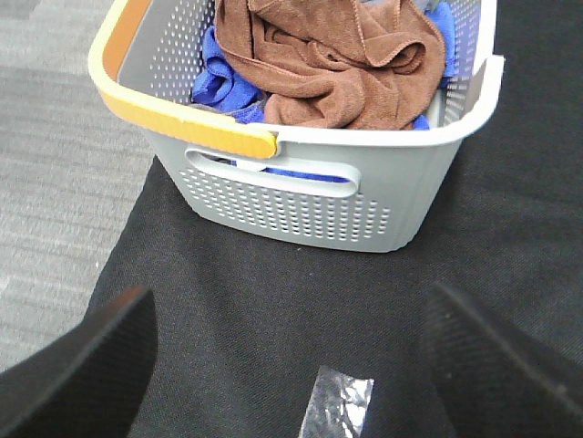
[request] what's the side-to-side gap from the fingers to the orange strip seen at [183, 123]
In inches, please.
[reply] The lateral move that lines the hand up with the orange strip seen at [183, 123] is 2.4 in to the left.
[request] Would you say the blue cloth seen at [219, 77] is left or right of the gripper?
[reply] With respect to the fingers, the blue cloth seen at [219, 77] is located on the left.
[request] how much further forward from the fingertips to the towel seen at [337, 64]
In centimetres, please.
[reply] In the pointing direction, the distance still to close between the jaws and the towel seen at [337, 64] is 32.8 cm.
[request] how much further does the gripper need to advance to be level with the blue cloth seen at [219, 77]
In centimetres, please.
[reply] Along the gripper's pointing direction, the blue cloth seen at [219, 77] lies ahead of the fingertips by 37.9 cm.
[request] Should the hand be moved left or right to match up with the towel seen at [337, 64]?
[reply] Relative to my fingers, the towel seen at [337, 64] is on my right.
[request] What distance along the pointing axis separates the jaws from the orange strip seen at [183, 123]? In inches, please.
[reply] The axial distance from the jaws to the orange strip seen at [183, 123] is 6.6 in.
